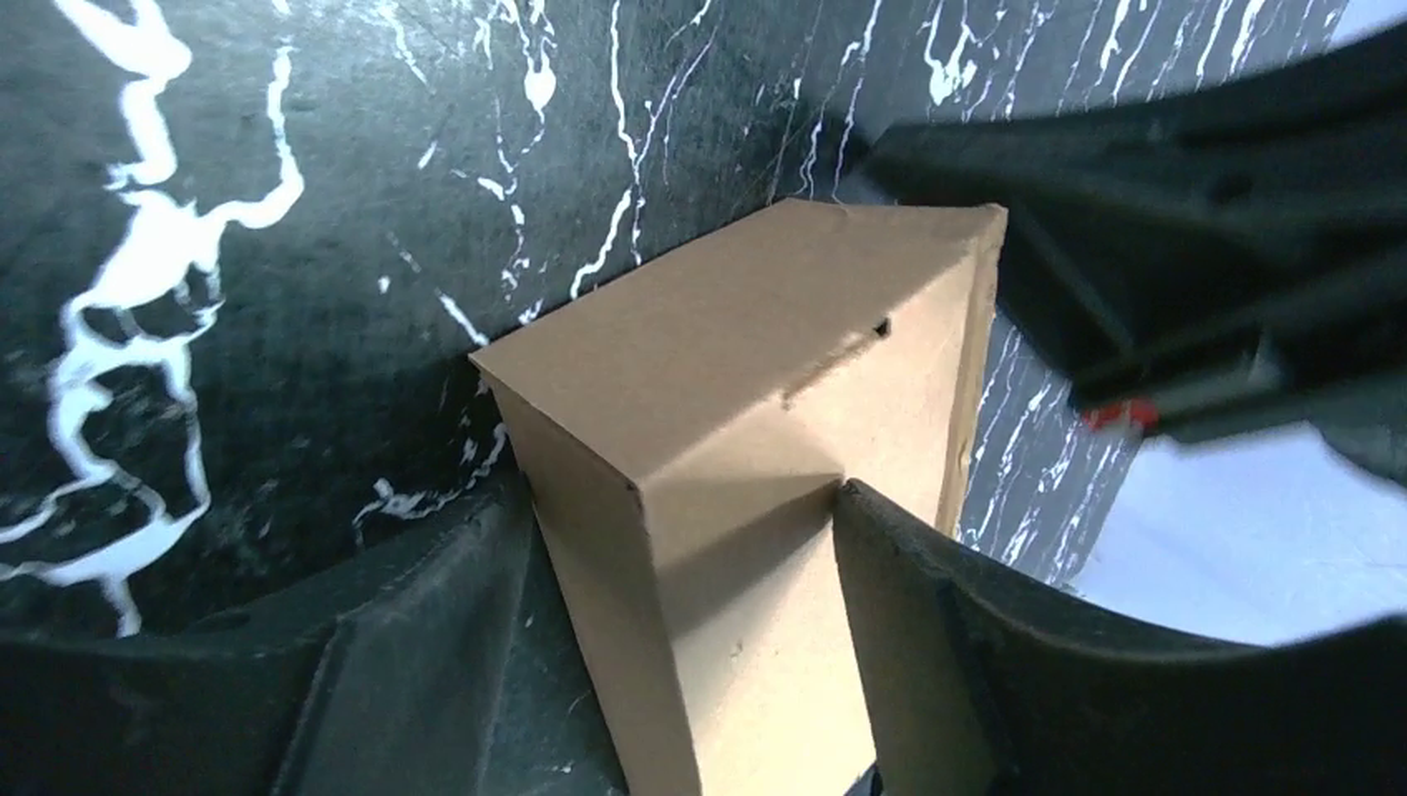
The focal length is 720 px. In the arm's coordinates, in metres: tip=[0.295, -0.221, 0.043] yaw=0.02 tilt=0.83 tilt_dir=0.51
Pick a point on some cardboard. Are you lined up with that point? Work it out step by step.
Cardboard: at (759, 372)
Spot straight below the gripper: (679, 490)
Gap right in the picture ≈ 0.002 m
Gap up in the picture ≈ 0.034 m
Picture right, in the arm's axes = (cos(yaw), sin(yaw)) = (cos(0.02), sin(0.02)) = (1.000, 0.020)
Picture up, in the arm's axes = (-sin(yaw), cos(yaw)) = (-0.020, 1.000)
Move = gap right · picture right + gap up · picture up = 0.002 · (1.000, 0.020) + 0.034 · (-0.020, 1.000) = (0.001, 0.034) m
Target = tip + move = (0.295, -0.221) + (0.001, 0.034) = (0.296, -0.187) m
Distance to move = √(0.001² + 0.034²) = 0.034 m
Lined up (within 0.02 m)? 0.034 ≥ 0.02, so no
